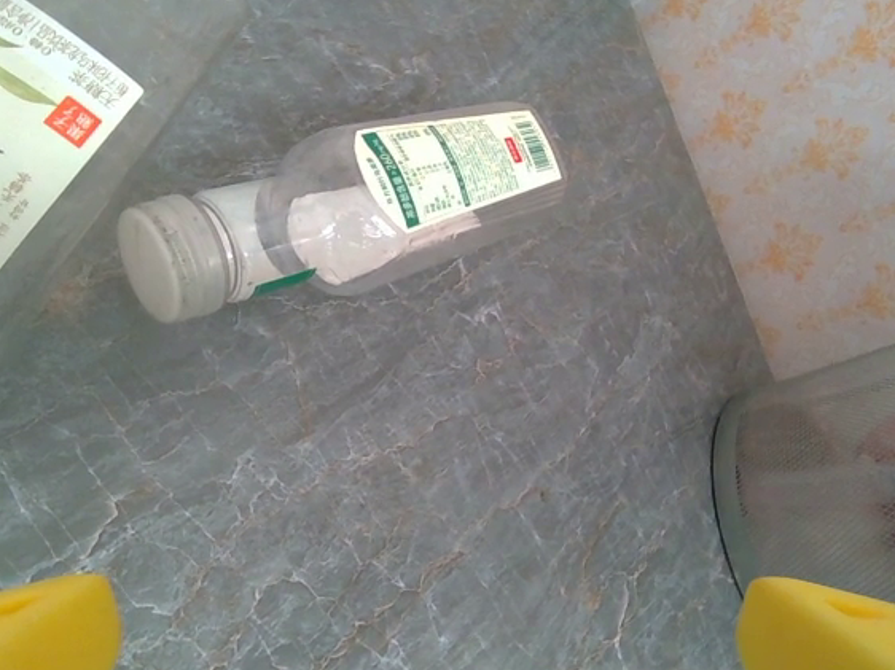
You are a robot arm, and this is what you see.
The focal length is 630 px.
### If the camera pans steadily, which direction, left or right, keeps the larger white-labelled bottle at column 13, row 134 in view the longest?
Left.

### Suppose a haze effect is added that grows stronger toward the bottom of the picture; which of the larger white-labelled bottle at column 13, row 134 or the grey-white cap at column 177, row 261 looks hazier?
The grey-white cap.

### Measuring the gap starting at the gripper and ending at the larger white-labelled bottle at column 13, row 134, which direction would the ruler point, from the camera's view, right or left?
Left.

